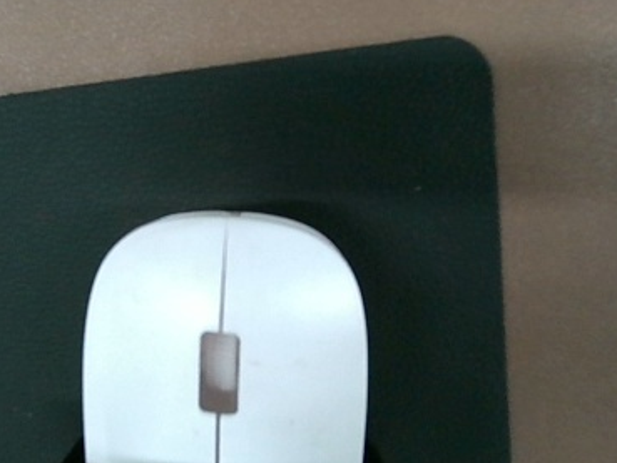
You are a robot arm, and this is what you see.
Order the surface at [360, 233] and the white mouse seen at [221, 407] by distance to the camera: which is closest? Answer: The white mouse seen at [221, 407]
Depth estimate for the surface at [313, 209], please. Answer: 0.150 m
So how far away from us is the surface at [280, 164] in this picture? Answer: 0.148 m
